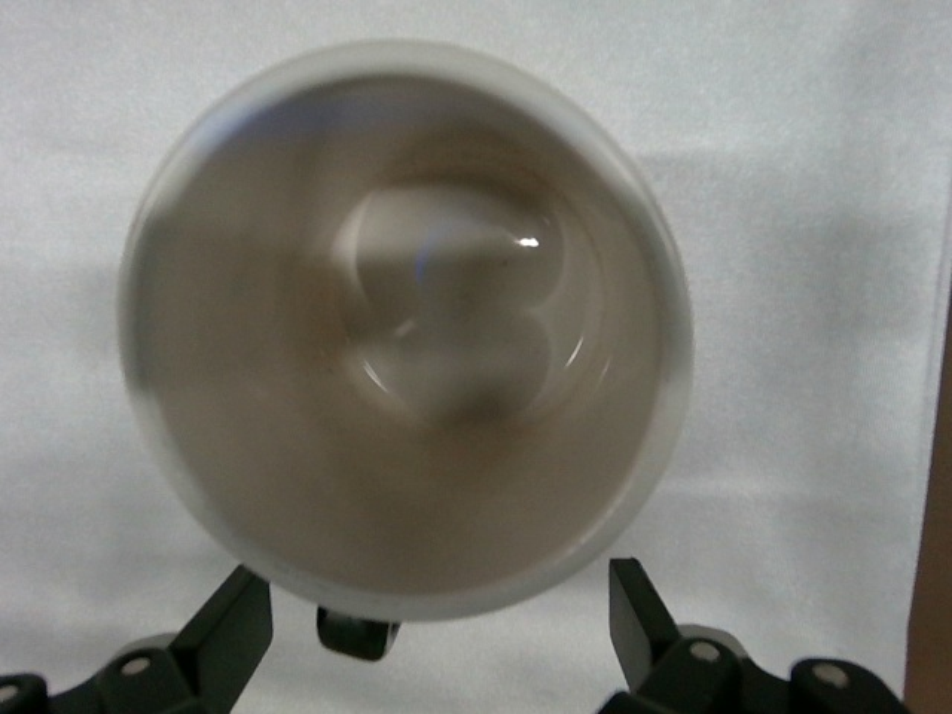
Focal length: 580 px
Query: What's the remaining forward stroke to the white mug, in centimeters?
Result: 1.6 centimeters.
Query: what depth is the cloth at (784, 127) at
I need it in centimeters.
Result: 15.4 centimeters.
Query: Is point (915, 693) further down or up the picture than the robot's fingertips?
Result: Down.
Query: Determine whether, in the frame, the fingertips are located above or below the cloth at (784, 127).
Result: Below.
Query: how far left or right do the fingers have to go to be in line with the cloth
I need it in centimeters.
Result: Right by 9.3 centimeters.
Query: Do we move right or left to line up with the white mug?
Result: Left.
